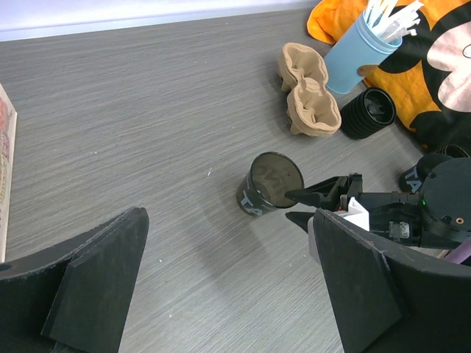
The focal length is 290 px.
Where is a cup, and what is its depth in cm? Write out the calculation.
Position in the image: (274, 176)
Edge pixels: (256, 215), (288, 158)
Size in the image = √((288 - 256)² + (215 - 158)²) = 65 px
Real size ≈ 10.3 cm
Depth = focal length · real size / size in the image = 290 · 10.3 / 65 = 46.0 cm
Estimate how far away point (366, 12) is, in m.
0.599
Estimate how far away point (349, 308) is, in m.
0.105
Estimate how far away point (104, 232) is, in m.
0.105
